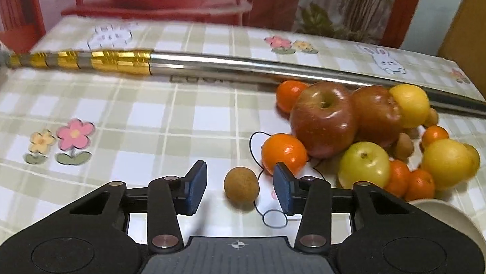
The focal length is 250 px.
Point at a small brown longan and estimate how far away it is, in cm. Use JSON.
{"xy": [241, 182], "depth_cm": 17.3}
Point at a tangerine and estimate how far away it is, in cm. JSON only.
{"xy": [284, 153], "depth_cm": 18.8}
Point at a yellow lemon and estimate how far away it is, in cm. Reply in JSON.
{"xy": [409, 105], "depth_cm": 23.7}
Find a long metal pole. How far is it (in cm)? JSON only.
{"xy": [243, 70], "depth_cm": 27.1}
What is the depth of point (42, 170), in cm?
17.0
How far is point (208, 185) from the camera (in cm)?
19.3
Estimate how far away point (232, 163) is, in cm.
21.0
